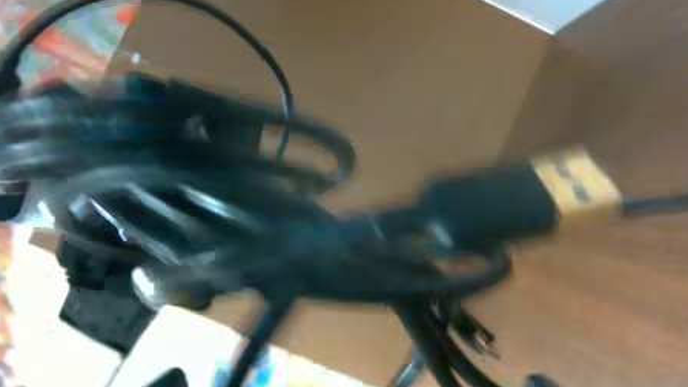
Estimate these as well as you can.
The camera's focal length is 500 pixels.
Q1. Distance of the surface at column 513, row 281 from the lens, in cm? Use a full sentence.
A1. The surface at column 513, row 281 appears at a camera distance of 70.8 cm.

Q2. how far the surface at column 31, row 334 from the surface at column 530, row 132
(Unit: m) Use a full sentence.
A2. The segment joining the surface at column 31, row 334 and the surface at column 530, row 132 has a length of 3.142 m.

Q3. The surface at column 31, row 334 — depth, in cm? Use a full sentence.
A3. The surface at column 31, row 334 has a depth from the camera of 295.2 cm.

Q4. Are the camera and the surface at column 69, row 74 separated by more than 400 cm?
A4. No.

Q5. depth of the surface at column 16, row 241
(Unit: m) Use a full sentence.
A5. The distance from the camera to the surface at column 16, row 241 is 2.934 m.

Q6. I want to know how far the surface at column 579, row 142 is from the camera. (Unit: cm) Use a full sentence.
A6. Along the camera's viewing axis, the surface at column 579, row 142 is 70.0 cm out.

